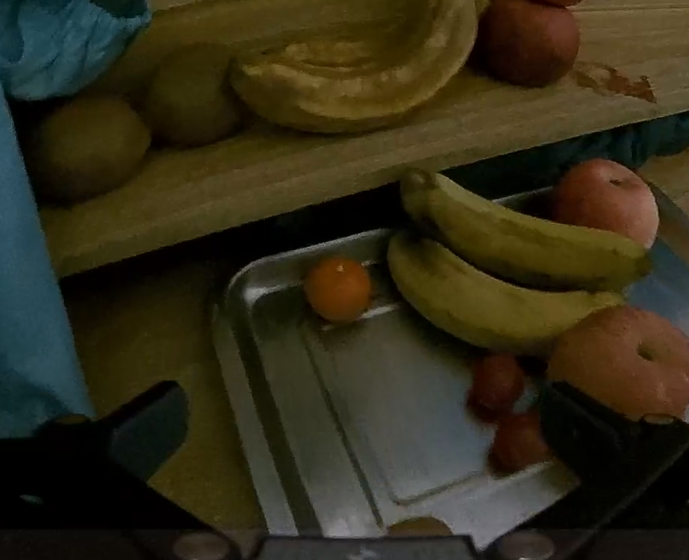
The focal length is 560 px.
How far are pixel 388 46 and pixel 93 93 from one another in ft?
0.52

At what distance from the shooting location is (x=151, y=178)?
0.874 ft

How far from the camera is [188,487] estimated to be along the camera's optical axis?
223 mm

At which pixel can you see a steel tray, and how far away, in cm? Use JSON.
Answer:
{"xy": [278, 408], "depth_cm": 24.9}

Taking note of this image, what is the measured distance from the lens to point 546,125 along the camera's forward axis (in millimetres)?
295

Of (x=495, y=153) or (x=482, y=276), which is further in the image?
(x=495, y=153)

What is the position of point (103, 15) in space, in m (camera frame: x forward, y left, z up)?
(0.216, 0.112, 0.120)

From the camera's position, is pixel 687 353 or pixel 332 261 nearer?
pixel 687 353

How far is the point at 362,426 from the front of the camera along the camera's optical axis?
0.796 feet

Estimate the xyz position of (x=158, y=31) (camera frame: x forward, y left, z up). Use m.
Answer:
(0.267, 0.102, 0.133)

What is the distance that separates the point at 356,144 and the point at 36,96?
162 millimetres

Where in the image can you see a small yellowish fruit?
(420, 527)

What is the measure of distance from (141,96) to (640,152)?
328mm

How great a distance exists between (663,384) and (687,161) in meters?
0.28

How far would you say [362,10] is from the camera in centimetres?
30.3

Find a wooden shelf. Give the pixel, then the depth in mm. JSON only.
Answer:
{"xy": [659, 94], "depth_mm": 320}

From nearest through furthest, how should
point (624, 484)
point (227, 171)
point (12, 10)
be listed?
1. point (624, 484)
2. point (12, 10)
3. point (227, 171)

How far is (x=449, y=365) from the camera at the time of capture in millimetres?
262

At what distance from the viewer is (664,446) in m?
0.08

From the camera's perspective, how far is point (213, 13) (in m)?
0.28
